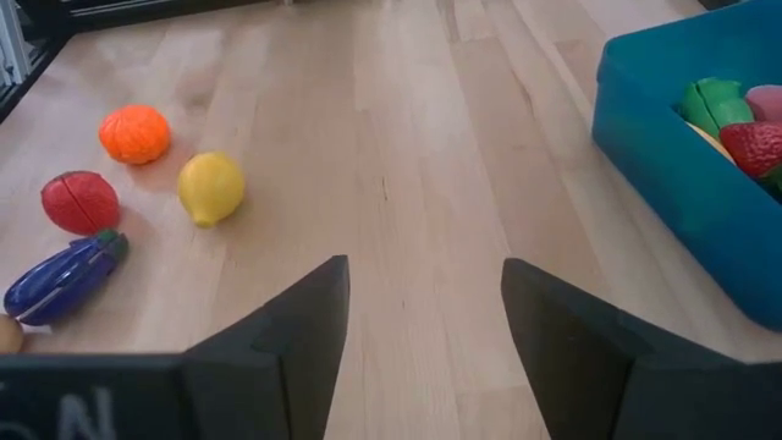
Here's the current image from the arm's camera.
If someone wants the gripper to back off from the blue tupperware at <712, 205>, which way, right or left, should they move it in the camera's view? left
If a vertical line is drawn on the image halfway between the yellow lemon at <210, 175> and the strawberry at <750, 139>, is the strawberry at <750, 139> to its right or left? right
To put a marker next to the yellow lemon at <210, 175> on the side nearest the green pepper at <712, 105>, should it go on the left or right of the yellow lemon at <210, 175> in the photo? right
Does dragging the green pepper at <712, 105> rightward take it away from the middle of the image? yes
To slide the strawberry at <750, 139> toward the centre of the photo, which side of it should I push, left or right? right
